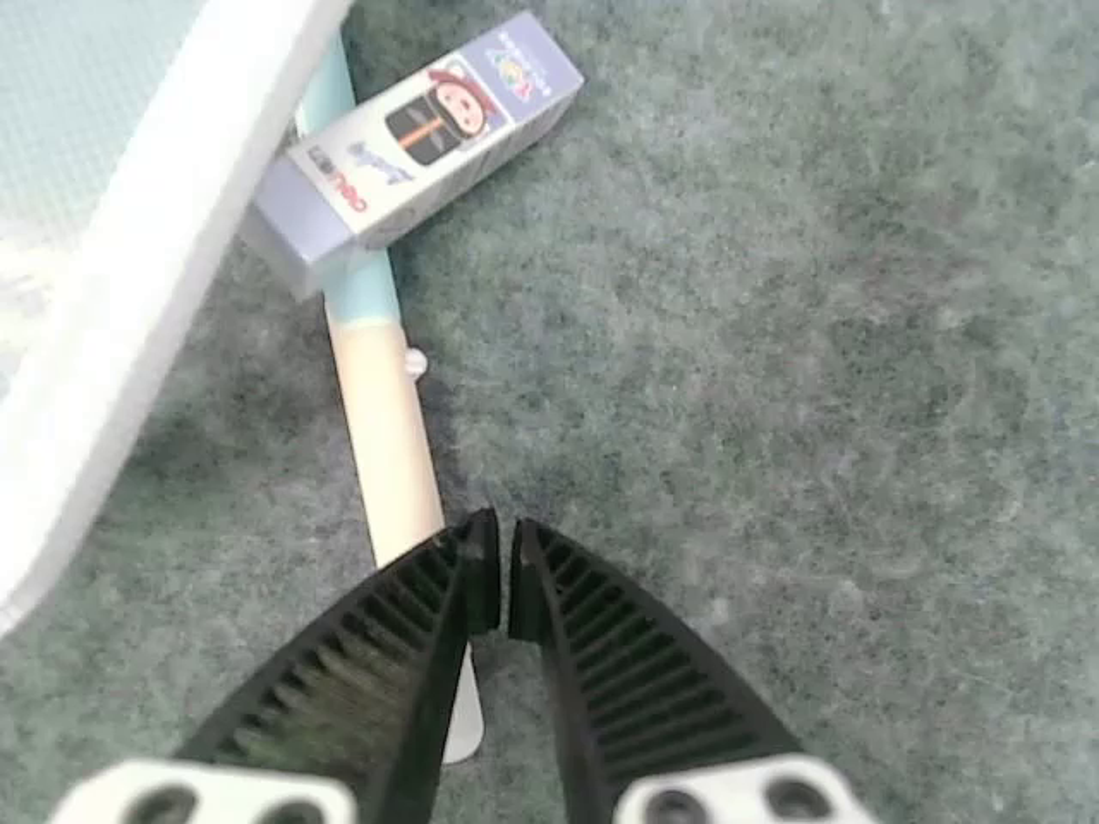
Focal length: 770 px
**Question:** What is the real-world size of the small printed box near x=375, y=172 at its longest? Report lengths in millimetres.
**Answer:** ~61 millimetres

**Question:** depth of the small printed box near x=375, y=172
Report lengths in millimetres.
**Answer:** ~121 millimetres

